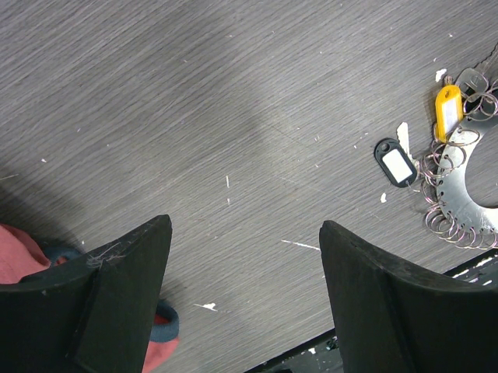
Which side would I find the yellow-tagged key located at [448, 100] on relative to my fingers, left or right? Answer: right
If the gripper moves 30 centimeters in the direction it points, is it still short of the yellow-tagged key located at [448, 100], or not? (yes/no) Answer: no
